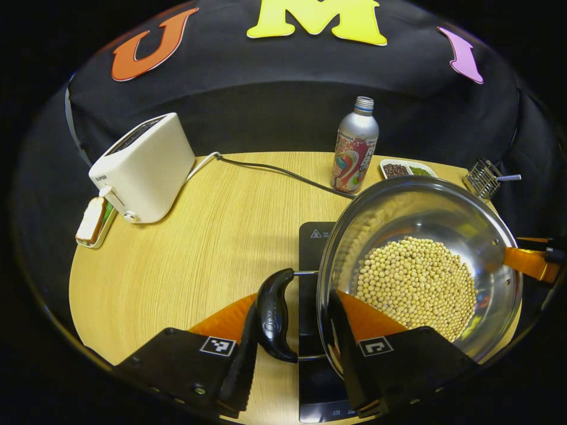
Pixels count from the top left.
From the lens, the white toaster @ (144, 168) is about 0.235 metres away.
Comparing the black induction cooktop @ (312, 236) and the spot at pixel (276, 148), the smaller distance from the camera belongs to the black induction cooktop @ (312, 236).
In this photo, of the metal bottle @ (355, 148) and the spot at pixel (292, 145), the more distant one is the spot at pixel (292, 145).
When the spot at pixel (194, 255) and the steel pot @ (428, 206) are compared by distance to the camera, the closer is the steel pot @ (428, 206).
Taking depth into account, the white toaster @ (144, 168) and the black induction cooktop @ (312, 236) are 0.290 metres apart.
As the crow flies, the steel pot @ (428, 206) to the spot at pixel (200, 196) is 0.370 metres.
